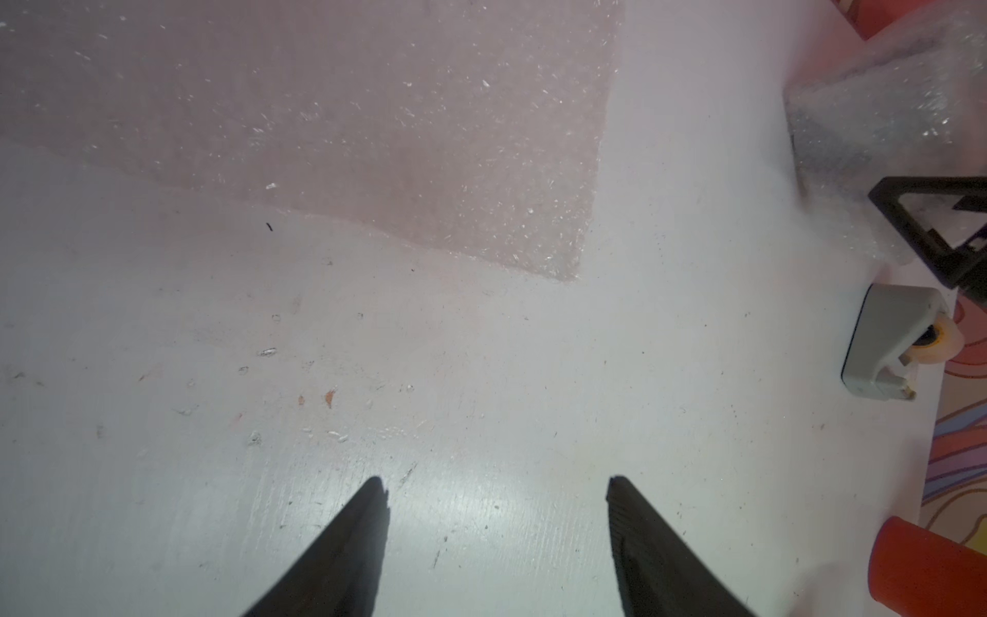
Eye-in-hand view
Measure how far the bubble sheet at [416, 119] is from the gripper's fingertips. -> About 16.7 cm.
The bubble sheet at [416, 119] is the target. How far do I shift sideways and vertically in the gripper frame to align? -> Left 4.0 cm; up 8.7 cm.
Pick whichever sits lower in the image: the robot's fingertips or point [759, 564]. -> Point [759, 564].
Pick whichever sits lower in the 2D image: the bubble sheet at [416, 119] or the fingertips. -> The fingertips.
